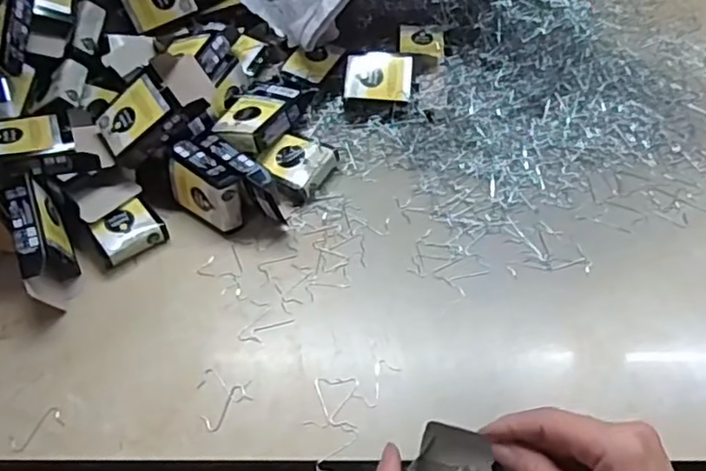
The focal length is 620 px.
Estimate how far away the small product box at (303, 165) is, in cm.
55.4
